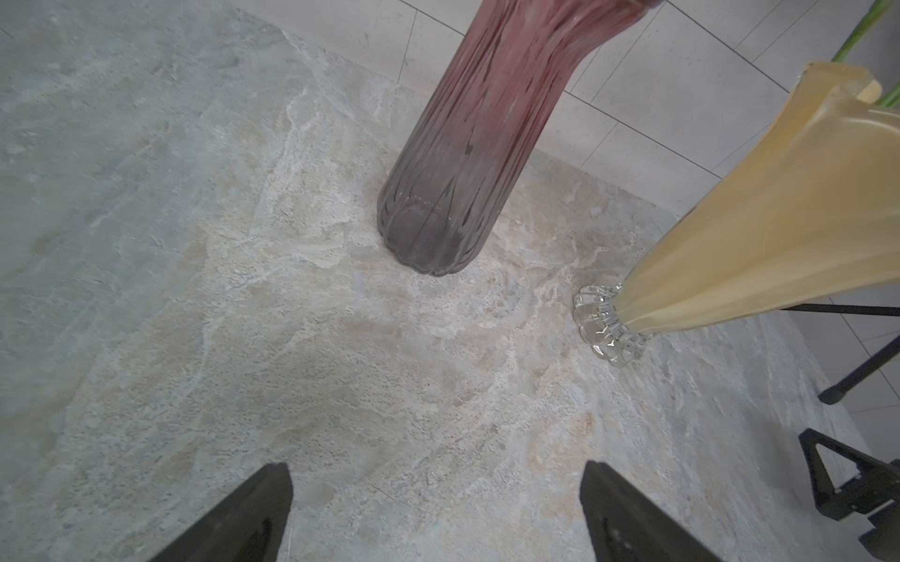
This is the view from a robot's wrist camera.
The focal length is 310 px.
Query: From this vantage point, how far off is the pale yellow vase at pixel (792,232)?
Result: I'd say 0.188 metres.
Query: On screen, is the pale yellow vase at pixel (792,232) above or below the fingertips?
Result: The pale yellow vase at pixel (792,232) appears above the fingertips in the image.
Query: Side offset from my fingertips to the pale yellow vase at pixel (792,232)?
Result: For the pale yellow vase at pixel (792,232): 0.212 metres to the right.
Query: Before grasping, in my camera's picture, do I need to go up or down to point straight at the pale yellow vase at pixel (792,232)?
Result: Direction: up.
